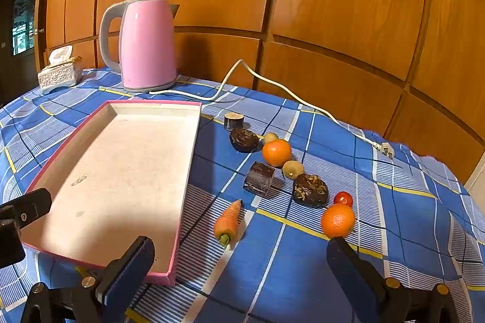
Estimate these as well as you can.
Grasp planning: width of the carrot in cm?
2.1 cm

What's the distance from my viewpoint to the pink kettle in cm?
37.2 cm

